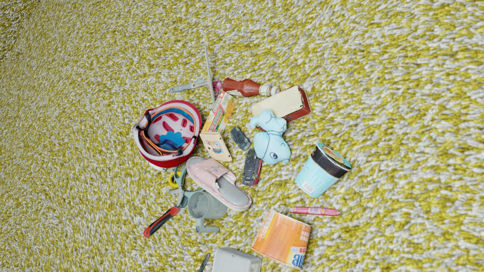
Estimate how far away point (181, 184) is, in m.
1.17
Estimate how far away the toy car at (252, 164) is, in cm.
106.5
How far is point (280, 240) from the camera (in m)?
0.86
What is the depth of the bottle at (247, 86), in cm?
113.1
